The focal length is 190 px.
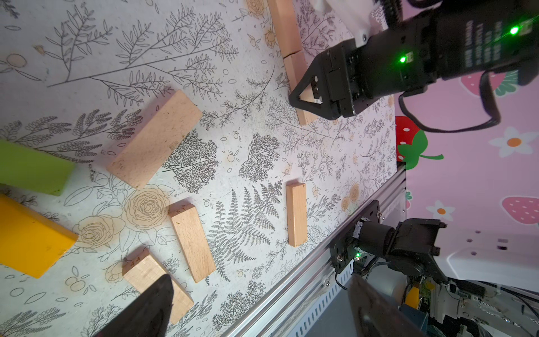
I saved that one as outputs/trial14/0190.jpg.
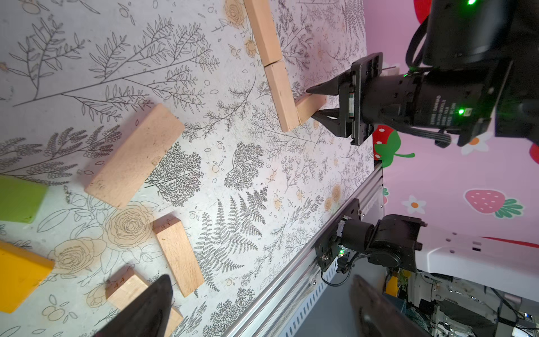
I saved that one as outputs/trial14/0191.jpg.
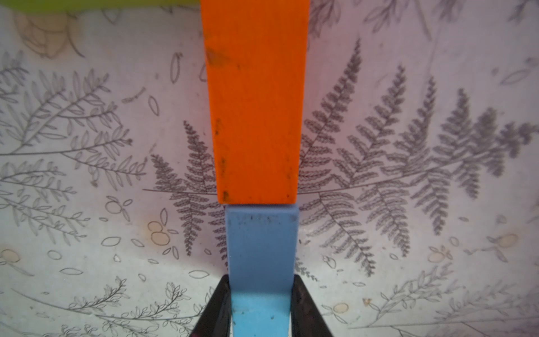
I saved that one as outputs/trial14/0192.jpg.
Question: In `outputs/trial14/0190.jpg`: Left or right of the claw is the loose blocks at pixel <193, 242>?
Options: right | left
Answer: left

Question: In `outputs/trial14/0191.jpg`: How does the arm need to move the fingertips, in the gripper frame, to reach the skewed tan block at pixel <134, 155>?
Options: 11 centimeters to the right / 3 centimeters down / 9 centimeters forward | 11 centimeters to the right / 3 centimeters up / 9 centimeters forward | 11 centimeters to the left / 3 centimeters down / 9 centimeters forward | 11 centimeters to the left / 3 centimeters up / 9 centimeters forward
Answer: 11 centimeters to the left / 3 centimeters up / 9 centimeters forward

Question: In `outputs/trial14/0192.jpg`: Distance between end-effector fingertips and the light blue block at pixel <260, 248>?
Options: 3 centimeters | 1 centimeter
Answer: 3 centimeters

